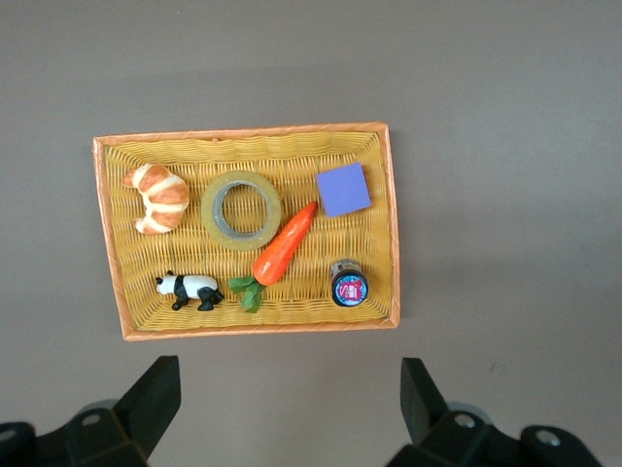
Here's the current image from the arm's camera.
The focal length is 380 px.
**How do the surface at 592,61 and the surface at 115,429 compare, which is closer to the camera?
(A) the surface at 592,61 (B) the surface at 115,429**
(B)

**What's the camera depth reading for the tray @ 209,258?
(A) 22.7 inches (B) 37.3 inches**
(A)

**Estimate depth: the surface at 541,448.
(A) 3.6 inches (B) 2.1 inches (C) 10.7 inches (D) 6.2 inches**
(A)

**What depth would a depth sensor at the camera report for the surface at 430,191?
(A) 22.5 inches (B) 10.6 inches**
(A)

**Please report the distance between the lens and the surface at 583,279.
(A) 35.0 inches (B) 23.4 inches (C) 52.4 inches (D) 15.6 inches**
(B)

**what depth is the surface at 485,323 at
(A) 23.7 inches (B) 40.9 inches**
(A)

